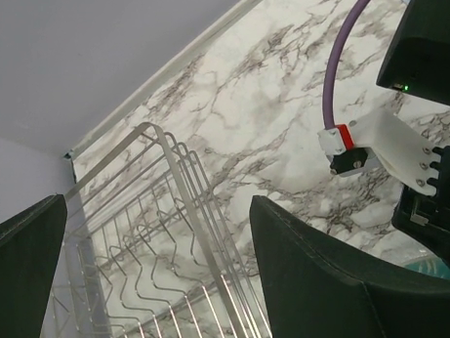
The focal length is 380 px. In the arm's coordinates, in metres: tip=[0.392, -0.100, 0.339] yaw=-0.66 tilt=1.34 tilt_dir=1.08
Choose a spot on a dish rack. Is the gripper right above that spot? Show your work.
Dish rack: at (156, 303)
Spot straight below the gripper: (348, 276)
Gap right in the picture ~ -0.251 m
Gap up in the picture ~ -0.019 m
Picture right, in the arm's axes = (cos(yaw), sin(yaw)) = (cos(-0.66), sin(-0.66)) = (0.790, -0.613)
Picture up, in the arm's axes = (-sin(yaw), cos(yaw)) = (0.613, 0.790)
Move = gap right * picture right + gap up * picture up = -0.251 * (0.790, -0.613) + (-0.019) * (0.613, 0.790) = (-0.210, 0.139) m
Target = tip + move = (0.392, -0.100) + (-0.210, 0.139) = (0.182, 0.039) m
Length of the move = sqrt((-0.210)**2 + 0.139**2) = 0.252 m
Lined up (within 0.02 m)? 0.252 >= 0.02, so no
